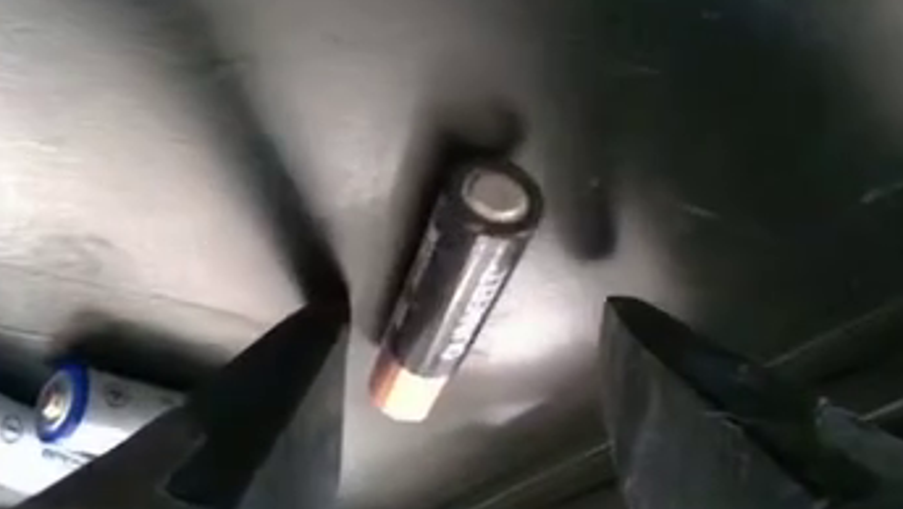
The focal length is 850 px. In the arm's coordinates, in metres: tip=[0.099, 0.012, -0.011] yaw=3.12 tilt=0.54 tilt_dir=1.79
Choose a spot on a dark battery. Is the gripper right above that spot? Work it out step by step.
Dark battery: pixel (452, 284)
Going straight down, the gripper lands at: (470, 335)
Gap right in the picture ≈ -0.003 m
Gap up in the picture ≈ 0.019 m
Picture right, in the arm's axes = (cos(yaw), sin(yaw)) = (cos(3.12), sin(3.12)) = (-1.000, 0.022)
Picture up, in the arm's axes = (-sin(yaw), cos(yaw)) = (-0.022, -1.000)
Move = gap right * picture right + gap up * picture up = -0.003 * (-1.000, 0.022) + 0.019 * (-0.022, -1.000) = (0.003, -0.019) m
Goal = tip + move = (0.099, 0.012) + (0.003, -0.019) = (0.102, -0.007) m
Distance to move = sqrt(0.003^2 + (-0.019)^2) = 0.019 m
Lined up (within 0.02 m)? 0.019 < 0.02, so yes
